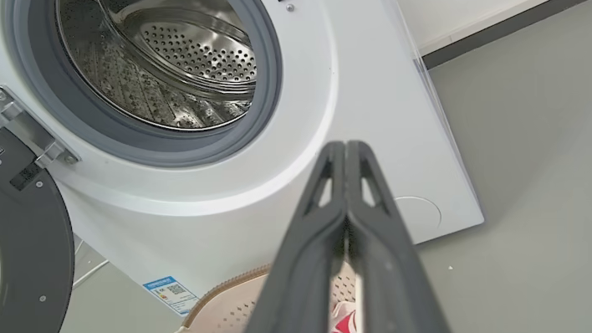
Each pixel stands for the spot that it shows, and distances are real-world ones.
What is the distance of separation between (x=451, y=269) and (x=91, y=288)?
3.357 feet

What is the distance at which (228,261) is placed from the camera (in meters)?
0.746

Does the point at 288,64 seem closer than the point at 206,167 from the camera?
Yes

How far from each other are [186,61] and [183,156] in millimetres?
395

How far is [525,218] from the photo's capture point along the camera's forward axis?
2.100 ft

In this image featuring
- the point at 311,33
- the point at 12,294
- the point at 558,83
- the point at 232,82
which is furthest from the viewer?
the point at 232,82

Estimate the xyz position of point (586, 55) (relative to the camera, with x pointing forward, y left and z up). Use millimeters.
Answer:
(812, -629, 239)

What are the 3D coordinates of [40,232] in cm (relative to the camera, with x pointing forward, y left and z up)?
(60.2, 34.6, -8.8)

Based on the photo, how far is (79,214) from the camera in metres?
0.702

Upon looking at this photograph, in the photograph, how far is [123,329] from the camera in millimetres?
1024

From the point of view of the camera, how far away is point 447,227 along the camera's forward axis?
0.651 m

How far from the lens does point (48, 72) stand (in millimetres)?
578

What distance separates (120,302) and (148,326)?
173 mm

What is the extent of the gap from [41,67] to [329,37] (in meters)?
0.386

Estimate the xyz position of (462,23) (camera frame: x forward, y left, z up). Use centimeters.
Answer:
(102.2, -43.9, 37.6)

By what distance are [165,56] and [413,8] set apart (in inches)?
24.31

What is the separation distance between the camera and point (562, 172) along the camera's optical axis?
0.657 meters

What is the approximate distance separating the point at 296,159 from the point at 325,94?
0.378 ft

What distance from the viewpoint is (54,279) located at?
617 millimetres

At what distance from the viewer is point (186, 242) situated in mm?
722

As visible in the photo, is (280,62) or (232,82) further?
(232,82)

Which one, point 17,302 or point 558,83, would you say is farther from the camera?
point 558,83

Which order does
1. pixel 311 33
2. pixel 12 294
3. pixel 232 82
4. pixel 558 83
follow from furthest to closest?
pixel 232 82
pixel 558 83
pixel 12 294
pixel 311 33
